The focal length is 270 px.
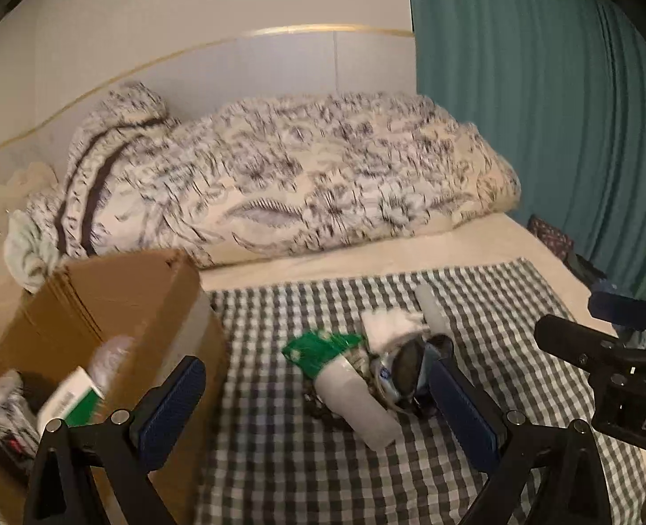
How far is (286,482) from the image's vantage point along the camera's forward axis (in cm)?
18.0

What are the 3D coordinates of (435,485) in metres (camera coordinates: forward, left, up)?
(0.163, -0.100, -0.190)

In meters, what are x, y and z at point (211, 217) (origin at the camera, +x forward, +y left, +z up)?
(0.412, 0.178, 0.074)

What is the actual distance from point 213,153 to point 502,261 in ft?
1.833

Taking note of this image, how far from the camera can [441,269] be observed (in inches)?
15.67

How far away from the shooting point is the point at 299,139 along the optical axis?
0.568 m

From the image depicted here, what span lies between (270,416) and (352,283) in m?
0.223

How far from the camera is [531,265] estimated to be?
0.374 meters

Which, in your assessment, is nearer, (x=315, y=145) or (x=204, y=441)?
(x=204, y=441)

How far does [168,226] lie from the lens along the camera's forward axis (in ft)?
1.319

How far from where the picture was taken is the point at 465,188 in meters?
0.504

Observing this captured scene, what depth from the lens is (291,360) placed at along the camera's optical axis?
288 mm

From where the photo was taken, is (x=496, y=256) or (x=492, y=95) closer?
(x=496, y=256)

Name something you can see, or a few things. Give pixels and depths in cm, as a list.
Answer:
- open brown cardboard box [118,297]: 25.4 cm
- clustered white bottle [358,404]: 21.7 cm

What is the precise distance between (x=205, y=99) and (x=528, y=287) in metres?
1.247

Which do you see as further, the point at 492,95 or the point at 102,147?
the point at 492,95

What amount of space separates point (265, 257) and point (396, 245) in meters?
0.233

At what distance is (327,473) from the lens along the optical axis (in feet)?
0.613
